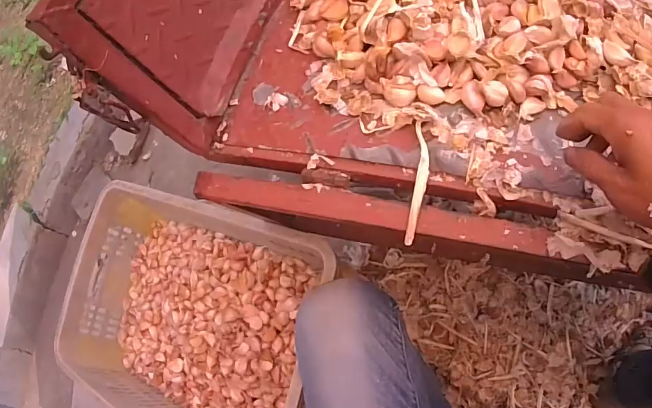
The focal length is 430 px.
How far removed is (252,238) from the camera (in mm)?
721

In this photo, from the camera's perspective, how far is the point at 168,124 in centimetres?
38.6

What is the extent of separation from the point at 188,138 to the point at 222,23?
0.127 m

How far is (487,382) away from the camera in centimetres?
60.4

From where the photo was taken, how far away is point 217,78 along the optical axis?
1.413ft

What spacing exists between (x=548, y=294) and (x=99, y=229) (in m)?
0.862

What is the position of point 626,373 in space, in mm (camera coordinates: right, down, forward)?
(408, 236, 453)

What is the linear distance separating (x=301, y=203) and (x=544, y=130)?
8.90 inches

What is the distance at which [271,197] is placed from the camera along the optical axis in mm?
398

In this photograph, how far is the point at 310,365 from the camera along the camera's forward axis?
41.9cm

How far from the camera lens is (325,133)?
16.01 inches

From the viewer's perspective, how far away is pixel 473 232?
13.24 inches

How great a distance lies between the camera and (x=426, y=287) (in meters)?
0.707

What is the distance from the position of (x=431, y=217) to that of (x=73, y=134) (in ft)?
4.291

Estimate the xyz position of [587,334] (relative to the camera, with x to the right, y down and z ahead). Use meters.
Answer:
(0.392, 0.200, 0.543)

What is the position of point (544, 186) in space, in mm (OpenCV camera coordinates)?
(179, -17, 323)
